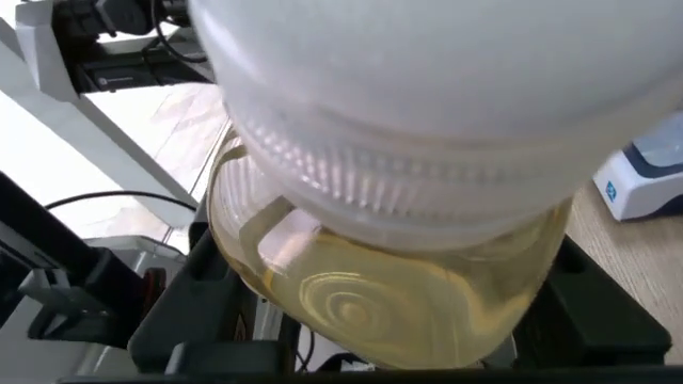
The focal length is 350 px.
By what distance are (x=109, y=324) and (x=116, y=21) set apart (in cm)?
32.5

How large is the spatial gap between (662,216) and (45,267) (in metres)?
0.572

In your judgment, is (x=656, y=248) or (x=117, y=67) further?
(x=117, y=67)

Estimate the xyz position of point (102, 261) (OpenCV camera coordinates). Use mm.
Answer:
(-216, 63, 314)

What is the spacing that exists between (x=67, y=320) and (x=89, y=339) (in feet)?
0.124

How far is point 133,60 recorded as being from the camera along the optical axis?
16.22 inches

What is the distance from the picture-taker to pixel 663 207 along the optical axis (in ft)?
1.062

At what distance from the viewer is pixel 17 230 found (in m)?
0.257

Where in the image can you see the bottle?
[395, 245]

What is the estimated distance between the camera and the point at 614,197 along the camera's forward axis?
35.1 centimetres

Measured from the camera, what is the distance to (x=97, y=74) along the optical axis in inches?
16.66

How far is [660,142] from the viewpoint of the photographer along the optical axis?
1.103 feet

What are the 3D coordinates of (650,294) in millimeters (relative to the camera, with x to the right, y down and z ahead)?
(272, 91, 307)

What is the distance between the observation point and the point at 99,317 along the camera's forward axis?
1.150 ft

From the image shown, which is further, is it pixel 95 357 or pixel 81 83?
pixel 81 83

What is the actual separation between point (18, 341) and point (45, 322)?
0.026 m

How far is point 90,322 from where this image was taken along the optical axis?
361 mm
